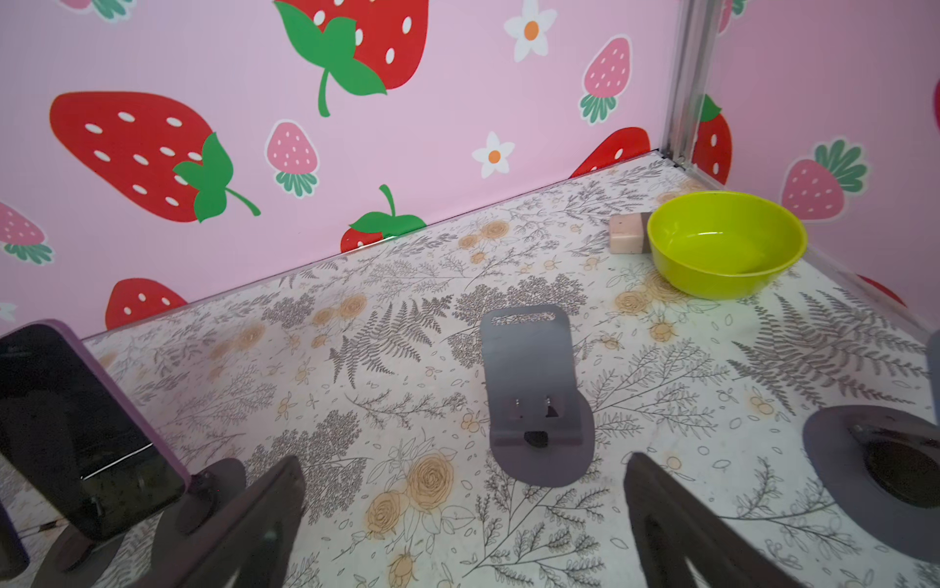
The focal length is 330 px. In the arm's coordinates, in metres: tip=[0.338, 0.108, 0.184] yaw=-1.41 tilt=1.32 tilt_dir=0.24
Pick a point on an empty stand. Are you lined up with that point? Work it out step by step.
Empty stand: at (529, 387)
Spot straight below the gripper: (533, 583)
Error right in the picture ≈ 0.020 m
Error up in the picture ≈ 0.083 m
Picture right, in the arm's axes = (cos(yaw), sin(yaw)) = (cos(-1.41), sin(-1.41)) = (0.160, -0.987)
Picture up, in the arm's axes = (-sin(yaw), cos(yaw)) = (0.987, 0.160)
Move = error right * picture right + error up * picture up = 0.020 * (0.160, -0.987) + 0.083 * (0.987, 0.160) = (0.085, -0.006) m
Target = tip + move = (0.338, 0.108) + (0.085, -0.006) = (0.423, 0.102) m
Length of the move = sqrt(0.085^2 + (-0.006)^2) = 0.085 m
Lined up (within 0.02 m)? 0.085 >= 0.02, so no
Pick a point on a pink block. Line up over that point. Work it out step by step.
Pink block: at (628, 232)
Spot straight below the gripper: (533, 583)
Error right in the picture ≈ 0.150 m
Error up in the picture ≈ 0.262 m
Picture right, in the arm's axes = (cos(yaw), sin(yaw)) = (cos(-1.41), sin(-1.41)) = (0.160, -0.987)
Picture up, in the arm's axes = (-sin(yaw), cos(yaw)) = (0.987, 0.160)
Move = error right * picture right + error up * picture up = 0.150 * (0.160, -0.987) + 0.262 * (0.987, 0.160) = (0.283, -0.106) m
Target = tip + move = (0.338, 0.108) + (0.283, -0.106) = (0.621, 0.002) m
Length of the move = sqrt(0.283^2 + (-0.106)^2) = 0.302 m
Lined up before the move (within 0.02 m)? 0.302 >= 0.02, so no
